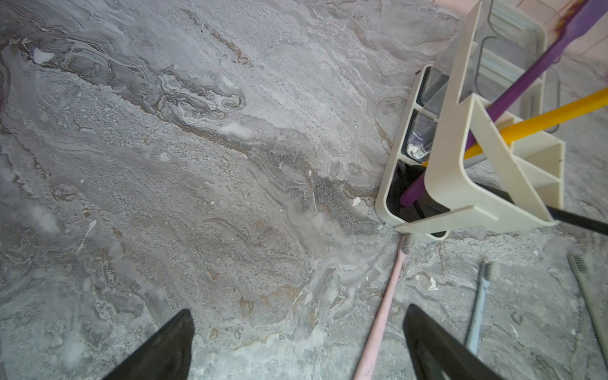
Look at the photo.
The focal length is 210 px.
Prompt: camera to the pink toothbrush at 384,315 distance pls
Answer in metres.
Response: Seen from the camera, the pink toothbrush at 384,315 lies at a depth of 0.212 m.

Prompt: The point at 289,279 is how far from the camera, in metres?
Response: In this image, the depth of the point at 289,279 is roughly 0.214 m.

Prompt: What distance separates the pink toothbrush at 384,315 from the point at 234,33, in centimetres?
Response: The 3D distance between the pink toothbrush at 384,315 and the point at 234,33 comes to 36.8 cm.

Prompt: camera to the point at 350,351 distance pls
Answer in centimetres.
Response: From the viewpoint of this photo, the point at 350,351 is 20.4 cm away.

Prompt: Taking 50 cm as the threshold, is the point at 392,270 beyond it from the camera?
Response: no

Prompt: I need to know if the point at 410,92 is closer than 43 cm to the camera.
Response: yes

